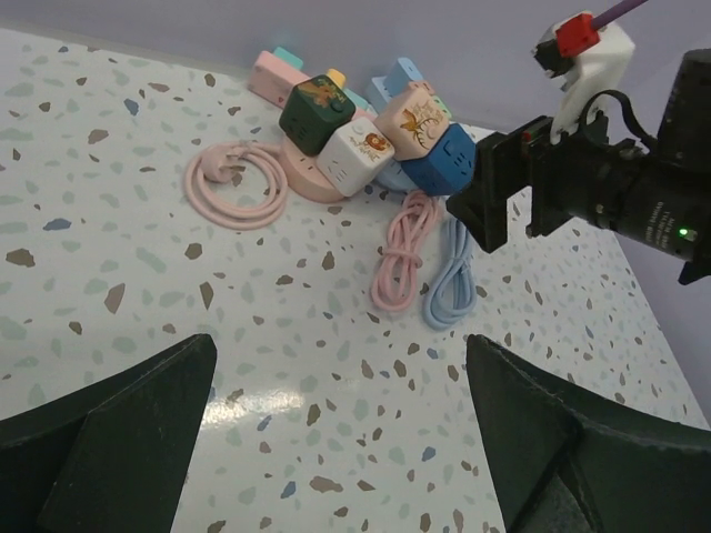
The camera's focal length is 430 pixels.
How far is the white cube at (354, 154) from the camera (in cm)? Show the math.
True size ≈ 7.4 cm
Endpoints: (328, 178), (380, 132)
Size in the image = √((380 − 328)² + (178 − 132)²) = 69 px
Depth = focal length × true size / size in the image = 430 × 7.4 / 69 = 46.1 cm
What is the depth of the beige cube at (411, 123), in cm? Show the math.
True size ≈ 6.7 cm
Endpoints: (396, 97), (428, 151)
Size in the image = √((428 − 396)² + (151 − 97)²) = 63 px
Depth = focal length × true size / size in the image = 430 × 6.7 / 63 = 45.7 cm
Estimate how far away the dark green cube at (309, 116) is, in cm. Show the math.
True size ≈ 7.5 cm
Endpoints: (289, 137), (338, 88)
Size in the image = √((338 − 289)² + (137 − 88)²) = 69 px
Depth = focal length × true size / size in the image = 430 × 7.5 / 69 = 46.7 cm
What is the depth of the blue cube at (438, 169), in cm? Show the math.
True size ≈ 8.1 cm
Endpoints: (417, 186), (474, 143)
Size in the image = √((474 − 417)² + (186 − 143)²) = 71 px
Depth = focal length × true size / size in the image = 430 × 8.1 / 71 = 49.1 cm
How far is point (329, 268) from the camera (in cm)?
47.4
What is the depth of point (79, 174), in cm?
38.7
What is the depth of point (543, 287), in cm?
64.3
